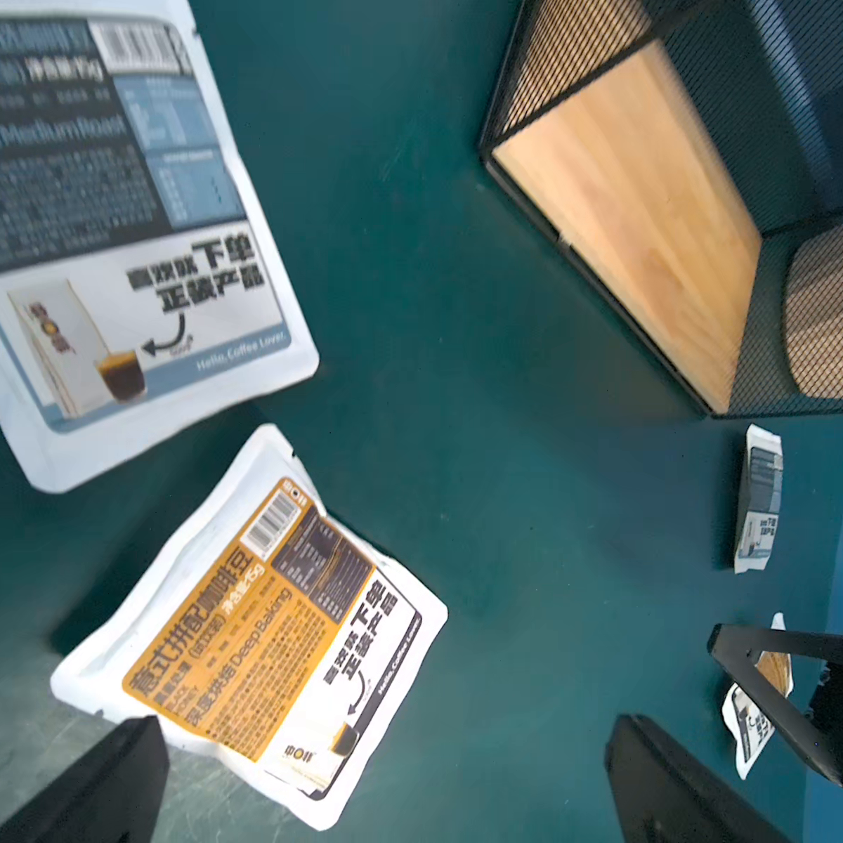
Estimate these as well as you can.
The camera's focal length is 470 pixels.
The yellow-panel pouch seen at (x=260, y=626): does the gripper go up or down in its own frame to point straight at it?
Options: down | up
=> down
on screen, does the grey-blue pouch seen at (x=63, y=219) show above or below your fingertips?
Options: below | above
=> above
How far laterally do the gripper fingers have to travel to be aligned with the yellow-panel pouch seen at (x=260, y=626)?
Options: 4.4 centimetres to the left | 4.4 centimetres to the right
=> 4.4 centimetres to the left
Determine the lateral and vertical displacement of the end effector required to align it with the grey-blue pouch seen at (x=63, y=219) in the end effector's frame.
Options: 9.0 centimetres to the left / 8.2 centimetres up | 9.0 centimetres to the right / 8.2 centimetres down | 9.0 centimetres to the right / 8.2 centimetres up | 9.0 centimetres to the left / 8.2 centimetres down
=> 9.0 centimetres to the left / 8.2 centimetres up
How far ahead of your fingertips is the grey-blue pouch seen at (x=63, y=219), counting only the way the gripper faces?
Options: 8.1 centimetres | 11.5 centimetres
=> 8.1 centimetres
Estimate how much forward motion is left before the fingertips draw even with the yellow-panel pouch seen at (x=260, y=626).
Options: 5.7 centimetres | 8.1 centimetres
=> 5.7 centimetres
